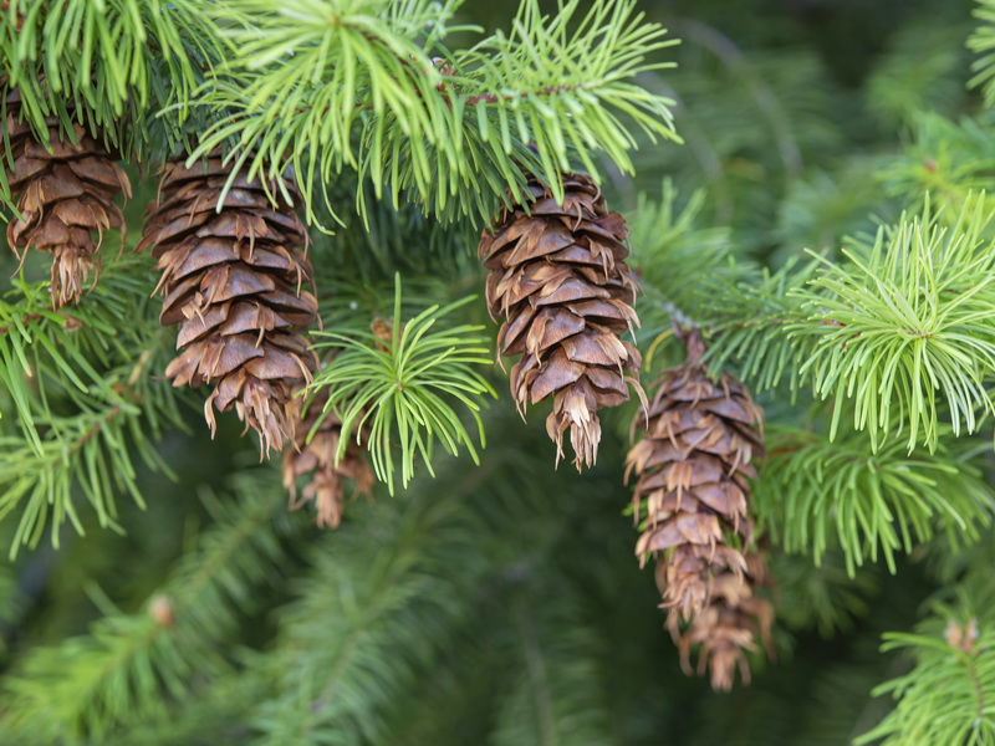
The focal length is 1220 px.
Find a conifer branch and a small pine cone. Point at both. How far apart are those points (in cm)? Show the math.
Conifer branch: pixel (406, 388), depth ≈ 28.1 cm
Small pine cone: pixel (564, 308), depth ≈ 27.8 cm
Gap across the image ≈ 4.1 cm
Depth gap = 28.1 − 27.8 = 0.3 cm
Total distance = √(gap across the image² + depth gap²) = √(4.1² + 0.3²) = 4.1 cm
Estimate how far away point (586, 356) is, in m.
0.274
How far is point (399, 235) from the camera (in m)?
0.333
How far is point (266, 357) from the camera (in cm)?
27.7
